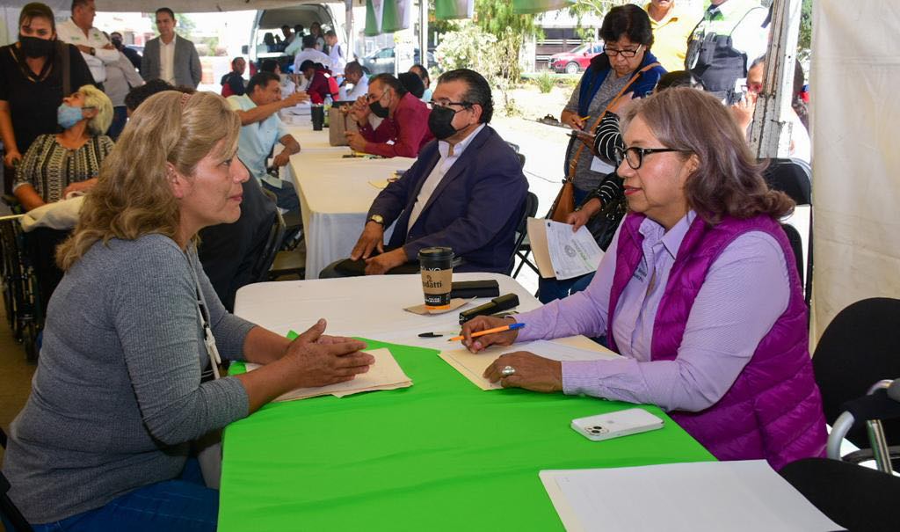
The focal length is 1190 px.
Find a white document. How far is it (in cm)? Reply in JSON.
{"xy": [489, 354], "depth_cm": 233.6}
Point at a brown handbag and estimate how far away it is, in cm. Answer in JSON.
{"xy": [569, 187], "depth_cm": 377.5}
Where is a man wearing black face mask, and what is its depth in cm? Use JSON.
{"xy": [451, 189], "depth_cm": 343.3}
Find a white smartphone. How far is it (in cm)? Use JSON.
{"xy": [616, 424], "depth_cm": 205.0}
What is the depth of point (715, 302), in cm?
221.2
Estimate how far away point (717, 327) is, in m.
2.207
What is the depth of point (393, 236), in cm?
373.5
